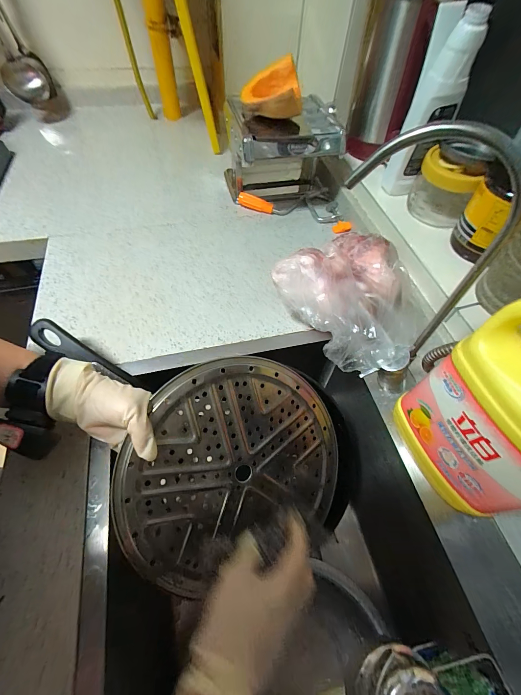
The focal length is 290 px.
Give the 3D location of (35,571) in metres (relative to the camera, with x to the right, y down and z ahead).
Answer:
(-0.224, 0.223, 0.288)

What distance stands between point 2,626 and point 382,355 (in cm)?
45.6

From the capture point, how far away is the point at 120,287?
0.512 metres

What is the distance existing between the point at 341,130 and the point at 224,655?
28.55 inches

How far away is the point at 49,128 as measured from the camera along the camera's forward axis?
2.947ft

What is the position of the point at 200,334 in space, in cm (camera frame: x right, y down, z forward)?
(-9.5, -1.9, 45.9)

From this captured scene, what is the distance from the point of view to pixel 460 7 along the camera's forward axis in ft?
1.200

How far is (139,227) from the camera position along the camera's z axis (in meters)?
0.611

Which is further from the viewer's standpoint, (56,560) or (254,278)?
(254,278)

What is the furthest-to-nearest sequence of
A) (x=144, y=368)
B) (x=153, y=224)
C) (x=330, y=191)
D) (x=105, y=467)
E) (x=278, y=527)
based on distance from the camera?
1. (x=330, y=191)
2. (x=153, y=224)
3. (x=144, y=368)
4. (x=105, y=467)
5. (x=278, y=527)

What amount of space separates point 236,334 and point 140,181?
56.2cm

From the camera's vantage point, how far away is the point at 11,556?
0.294 metres

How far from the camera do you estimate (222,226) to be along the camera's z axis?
2.027 feet

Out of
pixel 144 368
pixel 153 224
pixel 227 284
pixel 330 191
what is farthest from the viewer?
pixel 330 191

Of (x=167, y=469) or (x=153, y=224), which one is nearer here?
(x=167, y=469)

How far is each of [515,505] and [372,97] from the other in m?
0.687

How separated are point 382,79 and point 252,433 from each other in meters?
0.652

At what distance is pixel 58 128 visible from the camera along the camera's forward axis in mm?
883

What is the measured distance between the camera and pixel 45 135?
90.0 centimetres

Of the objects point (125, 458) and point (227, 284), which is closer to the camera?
point (125, 458)

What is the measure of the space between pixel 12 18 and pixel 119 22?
0.263 metres

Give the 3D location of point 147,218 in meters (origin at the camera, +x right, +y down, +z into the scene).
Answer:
(-0.239, -0.269, 0.629)

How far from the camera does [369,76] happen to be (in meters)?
0.548
